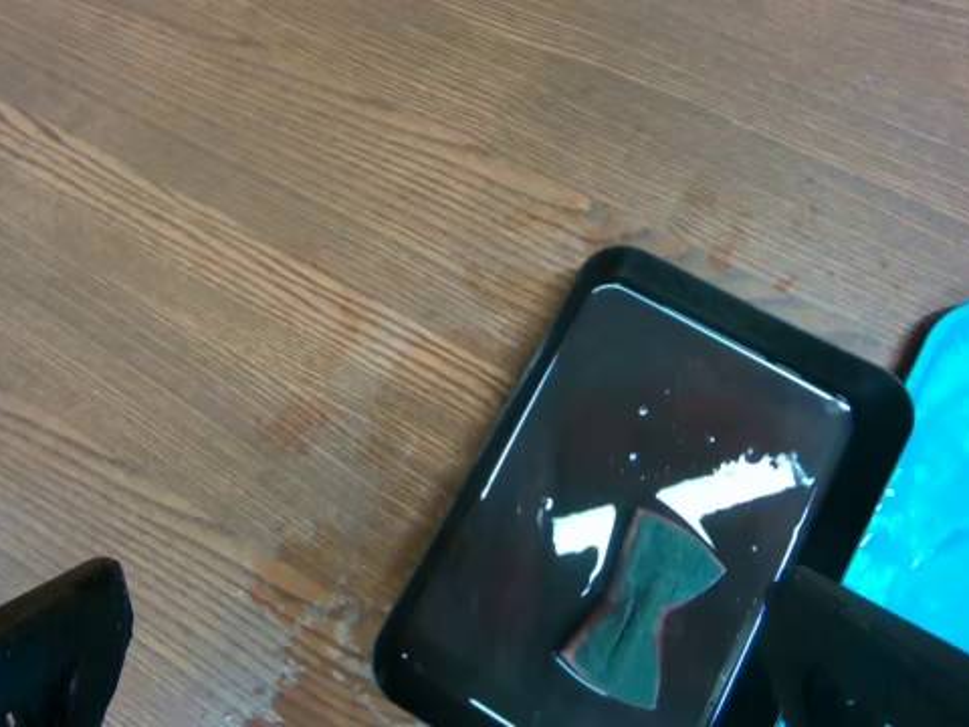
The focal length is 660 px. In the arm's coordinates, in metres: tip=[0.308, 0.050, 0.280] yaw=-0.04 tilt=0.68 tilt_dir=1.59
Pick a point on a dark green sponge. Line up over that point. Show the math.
Dark green sponge: at (669, 566)
Where the gripper would land: (471, 532)
Gap right in the picture: about 0.110 m
Gap up in the picture: about -0.017 m
Picture right, in the arm's axes = (cos(yaw), sin(yaw)) = (cos(-0.04), sin(-0.04)) = (0.999, -0.040)
Picture up, in the arm's axes = (-sin(yaw), cos(yaw)) = (0.040, 0.999)
Move = gap right * picture right + gap up * picture up = 0.110 * (0.999, -0.040) + (-0.017) * (0.040, 0.999) = (0.109, -0.021) m
Goal = tip + move = (0.308, 0.050) + (0.109, -0.021) = (0.417, 0.029) m
Length of the move = sqrt(0.109^2 + (-0.021)^2) = 0.111 m
Lined up before moving (within 0.02 m)? 0.111 >= 0.02, so no
